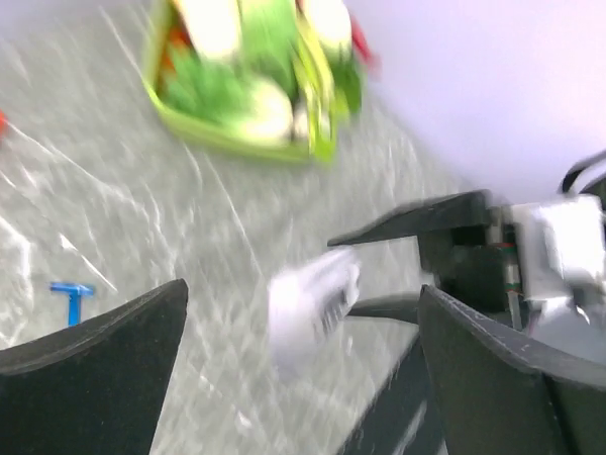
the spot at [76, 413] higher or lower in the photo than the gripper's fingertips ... lower
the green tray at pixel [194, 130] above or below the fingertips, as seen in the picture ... above
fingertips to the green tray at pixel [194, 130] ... 43.8 centimeters
